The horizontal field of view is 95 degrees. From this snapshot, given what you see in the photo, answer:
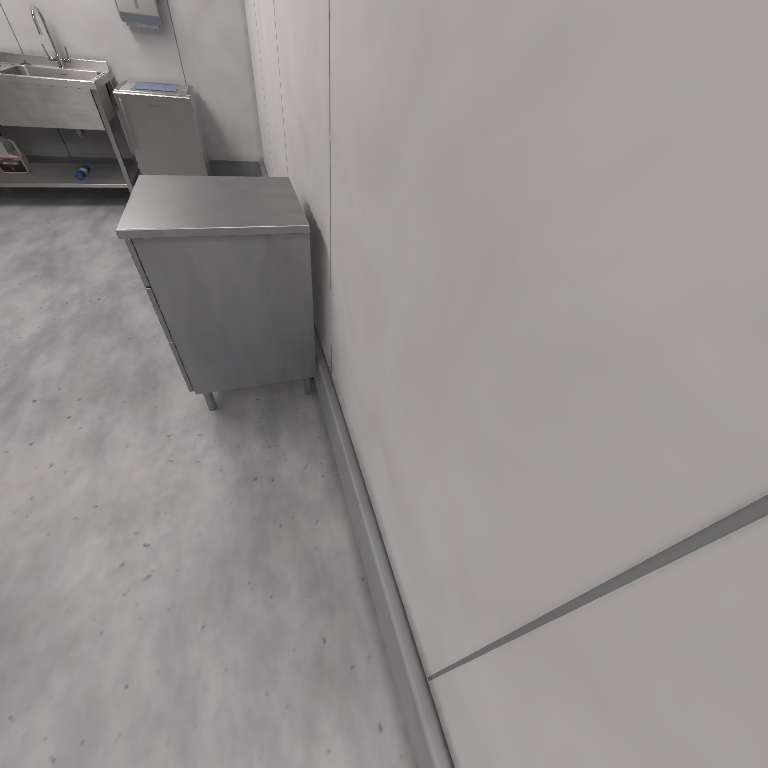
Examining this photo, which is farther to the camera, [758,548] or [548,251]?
[548,251]

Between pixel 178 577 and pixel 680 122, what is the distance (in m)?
1.58

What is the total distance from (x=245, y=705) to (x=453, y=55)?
151.7 cm

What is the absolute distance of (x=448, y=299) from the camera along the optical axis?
498 millimetres

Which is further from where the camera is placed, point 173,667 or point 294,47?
point 294,47

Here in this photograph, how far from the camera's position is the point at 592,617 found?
1.095 ft

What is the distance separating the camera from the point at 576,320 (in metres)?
0.30

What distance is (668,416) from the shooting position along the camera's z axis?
0.786ft

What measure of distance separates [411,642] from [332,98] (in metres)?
1.45

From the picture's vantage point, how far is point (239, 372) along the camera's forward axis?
1584 mm

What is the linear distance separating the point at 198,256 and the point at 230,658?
1290mm

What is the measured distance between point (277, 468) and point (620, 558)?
143.7 cm

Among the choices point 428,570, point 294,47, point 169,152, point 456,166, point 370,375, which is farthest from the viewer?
point 169,152

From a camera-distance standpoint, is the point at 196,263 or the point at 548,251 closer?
the point at 548,251

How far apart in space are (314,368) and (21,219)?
123.90 inches

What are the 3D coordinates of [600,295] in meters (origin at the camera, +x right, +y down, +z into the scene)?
(0.169, -0.069, 0.274)

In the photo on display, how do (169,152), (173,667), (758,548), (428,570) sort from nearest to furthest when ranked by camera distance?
(758,548)
(428,570)
(173,667)
(169,152)

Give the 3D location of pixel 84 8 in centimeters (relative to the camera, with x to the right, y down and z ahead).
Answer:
(-234.7, -294.3, 274.7)

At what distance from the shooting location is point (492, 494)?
1.537ft

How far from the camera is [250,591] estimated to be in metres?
1.21

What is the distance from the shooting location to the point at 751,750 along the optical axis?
223mm

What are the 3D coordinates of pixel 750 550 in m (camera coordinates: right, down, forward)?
(0.217, 0.099, 0.207)

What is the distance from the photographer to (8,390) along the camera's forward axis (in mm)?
1688
